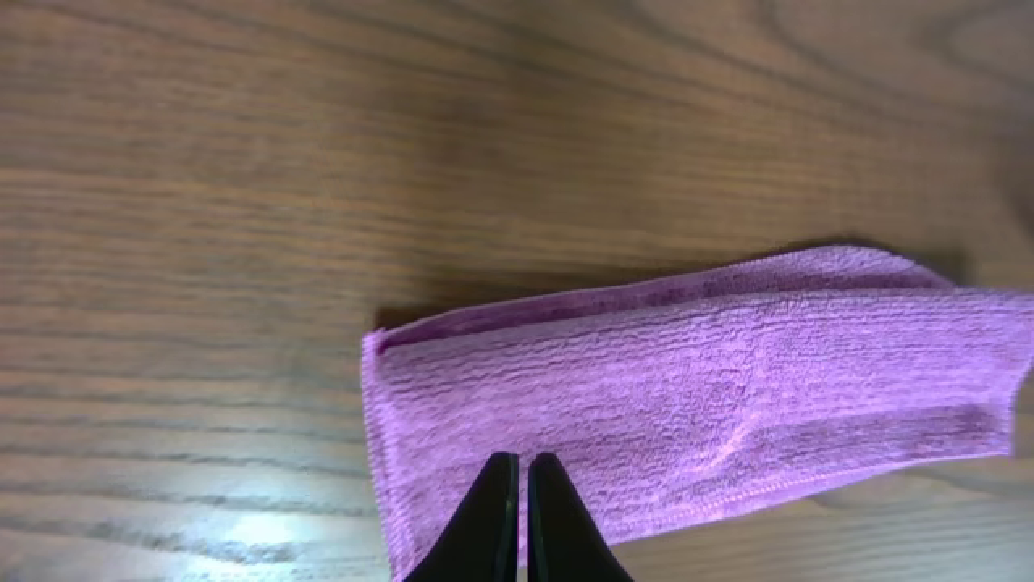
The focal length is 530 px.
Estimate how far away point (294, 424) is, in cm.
19.8
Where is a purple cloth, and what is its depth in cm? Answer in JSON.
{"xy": [727, 388], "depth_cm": 21.9}
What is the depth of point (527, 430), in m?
0.199
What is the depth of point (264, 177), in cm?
19.6
